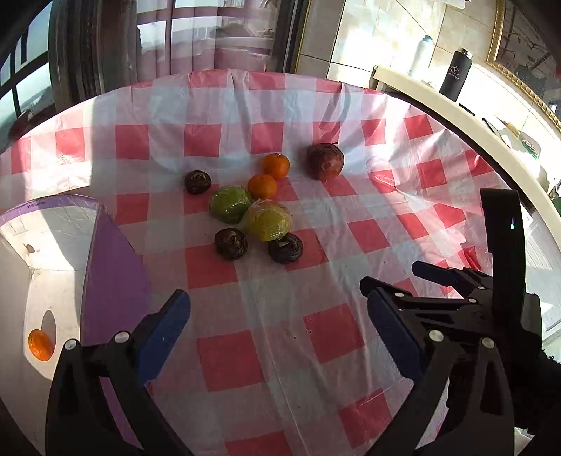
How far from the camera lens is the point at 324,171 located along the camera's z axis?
33.8cm

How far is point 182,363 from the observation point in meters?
0.165

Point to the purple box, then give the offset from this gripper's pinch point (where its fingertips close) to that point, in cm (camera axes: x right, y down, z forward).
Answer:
(112,266), offset (-12.3, -0.9, -0.7)

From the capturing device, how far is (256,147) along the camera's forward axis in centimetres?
33.8

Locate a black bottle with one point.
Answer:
(455, 75)

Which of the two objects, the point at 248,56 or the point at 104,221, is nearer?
the point at 104,221

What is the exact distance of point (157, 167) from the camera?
28.0 cm

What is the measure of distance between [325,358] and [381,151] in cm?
38.8

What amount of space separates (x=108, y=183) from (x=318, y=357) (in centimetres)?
36.3

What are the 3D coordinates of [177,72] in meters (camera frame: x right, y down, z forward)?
(-0.272, -0.424, 0.413)

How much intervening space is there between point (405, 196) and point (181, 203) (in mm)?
405

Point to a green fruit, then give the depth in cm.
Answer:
[229, 205], 26.7 cm

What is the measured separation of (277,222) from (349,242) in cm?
11.1

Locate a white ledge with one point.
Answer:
(455, 115)

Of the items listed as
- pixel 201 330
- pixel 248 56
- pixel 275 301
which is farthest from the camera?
pixel 248 56

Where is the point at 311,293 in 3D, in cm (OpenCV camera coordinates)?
(3.6, 6.9, 23.4)

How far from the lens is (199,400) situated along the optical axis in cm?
14.5

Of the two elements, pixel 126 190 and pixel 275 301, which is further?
pixel 126 190

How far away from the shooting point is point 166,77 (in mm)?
203

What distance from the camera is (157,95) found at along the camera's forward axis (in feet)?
0.702

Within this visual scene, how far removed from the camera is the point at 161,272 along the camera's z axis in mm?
220
